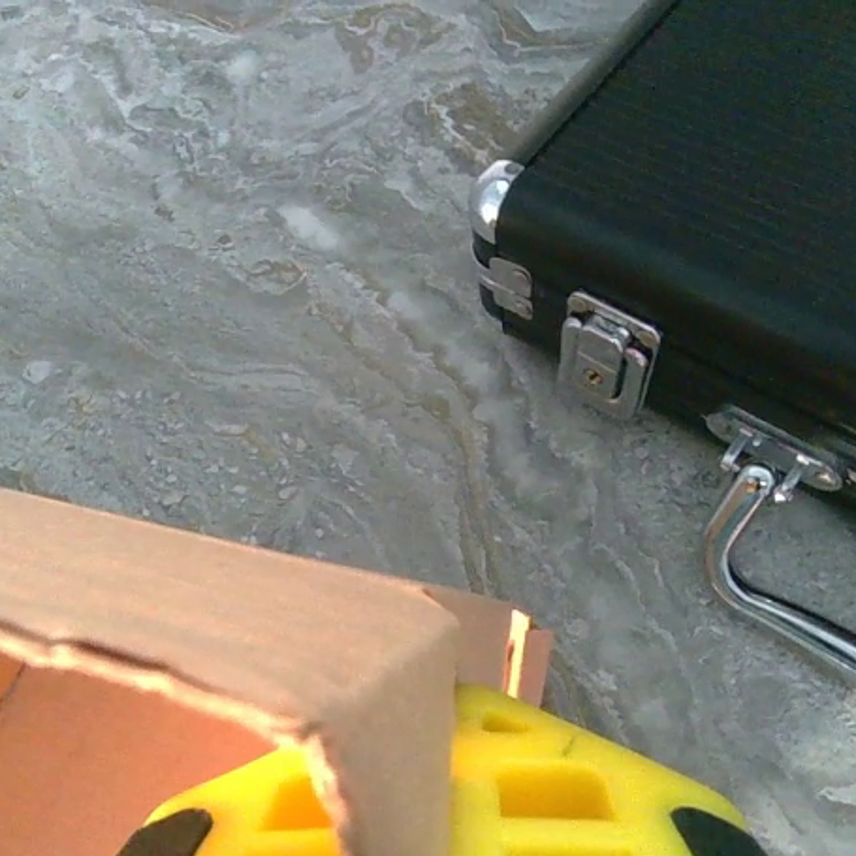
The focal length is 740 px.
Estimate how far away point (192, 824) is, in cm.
6.2
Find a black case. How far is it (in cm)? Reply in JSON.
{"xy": [764, 215], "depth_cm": 17.7}
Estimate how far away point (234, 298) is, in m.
0.273
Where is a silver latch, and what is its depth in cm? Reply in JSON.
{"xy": [610, 348], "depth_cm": 19.0}
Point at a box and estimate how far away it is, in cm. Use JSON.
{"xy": [25, 776], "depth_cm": 19.3}
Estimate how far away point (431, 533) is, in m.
0.220
